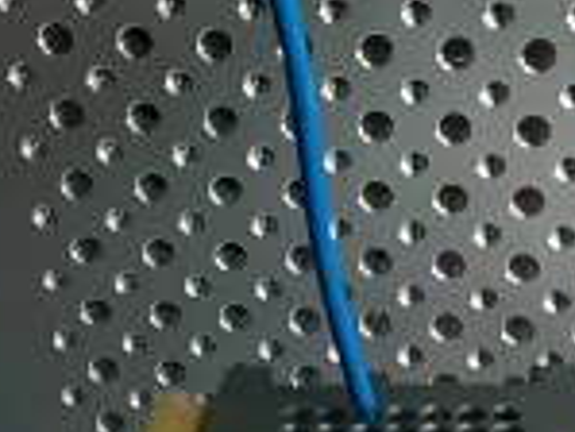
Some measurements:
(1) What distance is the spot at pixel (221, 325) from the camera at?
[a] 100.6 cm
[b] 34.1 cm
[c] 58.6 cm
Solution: [b] 34.1 cm
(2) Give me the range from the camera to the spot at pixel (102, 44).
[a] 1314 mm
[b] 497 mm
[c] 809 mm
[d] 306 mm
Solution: [d] 306 mm
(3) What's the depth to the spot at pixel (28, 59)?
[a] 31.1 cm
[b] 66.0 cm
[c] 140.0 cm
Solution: [a] 31.1 cm
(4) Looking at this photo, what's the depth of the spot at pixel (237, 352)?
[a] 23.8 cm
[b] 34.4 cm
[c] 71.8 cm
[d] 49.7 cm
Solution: [b] 34.4 cm
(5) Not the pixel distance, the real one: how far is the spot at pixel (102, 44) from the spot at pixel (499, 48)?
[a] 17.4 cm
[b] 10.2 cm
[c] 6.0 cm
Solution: [b] 10.2 cm
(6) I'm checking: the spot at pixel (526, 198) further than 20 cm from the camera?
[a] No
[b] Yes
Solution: [b] Yes
